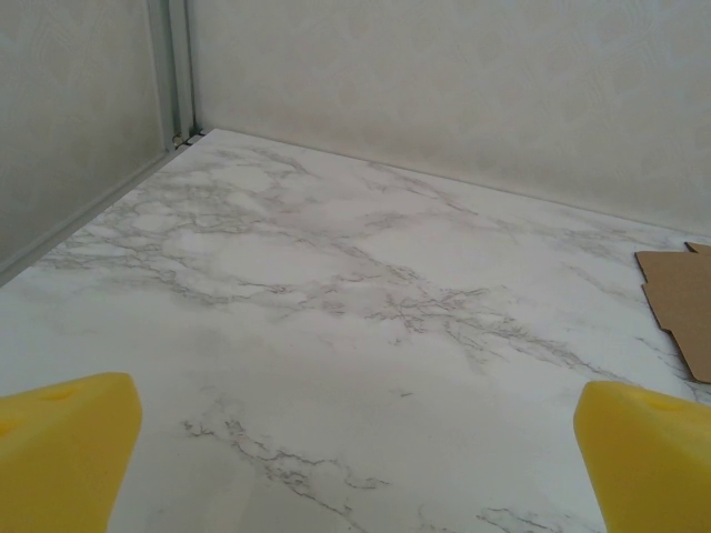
In the real scene, the paper box seen at 680,301 and the surface at 293,245 are separated by 30 centimetres, point to point.
From the lens, the paper box seen at 680,301 is about 34 centimetres away.
The camera is separated from the surface at 300,120 by 49 centimetres.
The depth at the surface at 151,438 is 20 centimetres.
The range from the camera to the surface at 314,205 is 37 centimetres.
